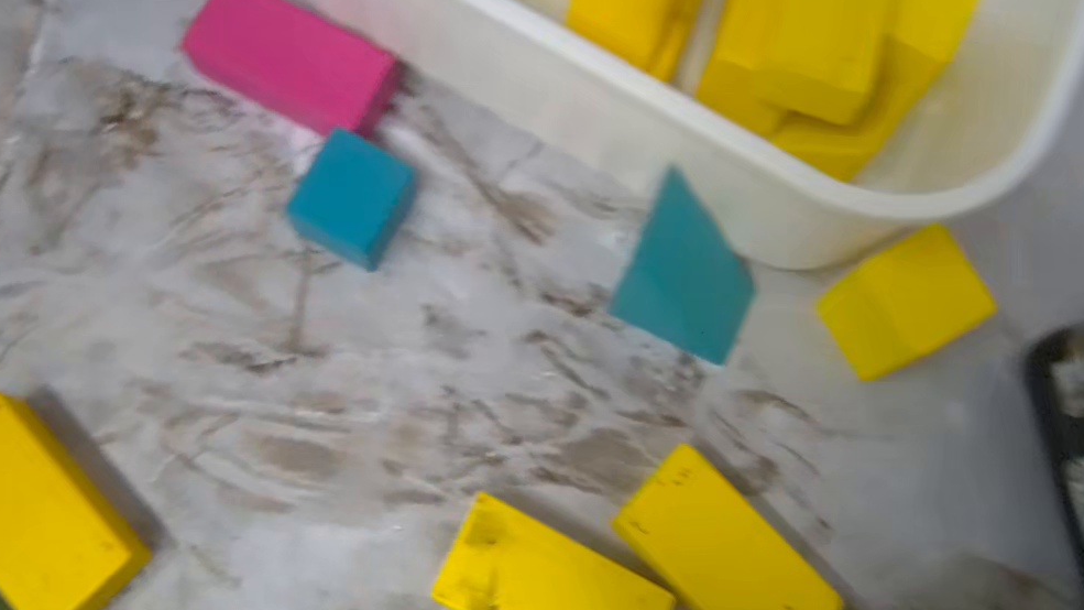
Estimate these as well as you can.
**As a shutter curtain closes across the frame starting from the right, which is hidden last, the pink block seen at (258, 43) or the yellow cube seen at (910, 300)?
A. the pink block
B. the yellow cube**
A

**Seen from the camera, in which direction would pushing the yellow building block seen at (15, 502) sideways never bring it nearer to the pink block seen at (258, 43): left or right?
A. left
B. right**
A

**Loading items starting from the right side of the image, is the yellow building block seen at (15, 502) loaded after or before the yellow cube seen at (910, 300)?
A. before
B. after**
B

